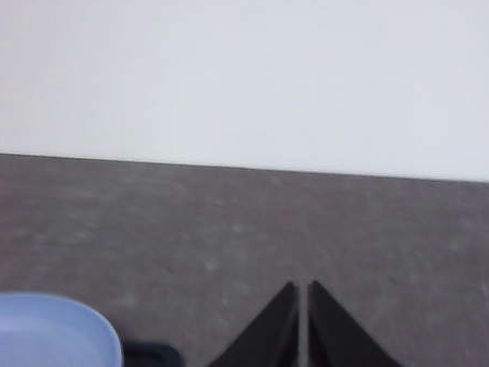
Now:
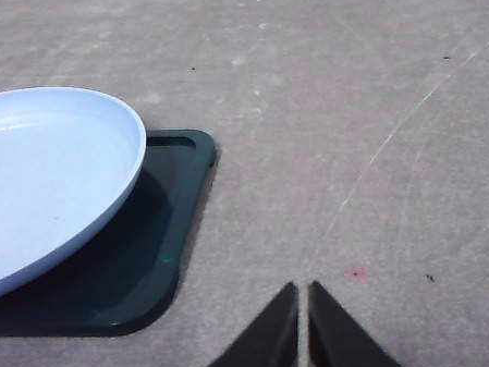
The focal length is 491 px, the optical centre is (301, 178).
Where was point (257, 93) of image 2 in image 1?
[225, 303]
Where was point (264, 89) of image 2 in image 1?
[231, 300]
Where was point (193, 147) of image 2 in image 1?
[161, 365]
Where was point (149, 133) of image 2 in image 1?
[124, 346]
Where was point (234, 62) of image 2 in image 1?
[208, 266]
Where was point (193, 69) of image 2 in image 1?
[169, 270]
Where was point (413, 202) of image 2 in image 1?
out of view
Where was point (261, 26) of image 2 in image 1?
[235, 228]
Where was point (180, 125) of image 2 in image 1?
[151, 334]
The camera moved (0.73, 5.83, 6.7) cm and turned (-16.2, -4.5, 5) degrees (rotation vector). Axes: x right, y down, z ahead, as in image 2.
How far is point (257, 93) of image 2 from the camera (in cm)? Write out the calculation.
In image 1: (225, 303)
Lens distortion: small
Corrected for the turn = (225, 303) rotated by (16.2, 4.5, -5) degrees = (271, 165)
Parallax in y = 165 - 93 = 72 px
Pixels from centre = 165 - 178 = -13 px
Depth = (focal length * move down - pixels from centre * move ahead) / parallax = (491 * 5.83 - (-13) * 6.7) / 72 = (2862.53 - (-87.1)) / 72 = 2949.63 / 72 = 41.0 cm
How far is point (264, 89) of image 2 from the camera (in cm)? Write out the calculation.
In image 1: (231, 300)
Lens distortion: small
Corrected for the turn = (231, 300) rotated by (16.2, 4.5, -5) degrees = (276, 162)
Parallax in y = 162 - 89 = 73 px
Pixels from centre = 162 - 178 = -16 px
Depth = (focal length * move down - pixels from centre * move ahead) / parallax = (491 * 5.83 - (-16) * 6.7) / 73 = (2862.53 - (-107.2)) / 73 = 2969.73 / 73 = 40.7 cm
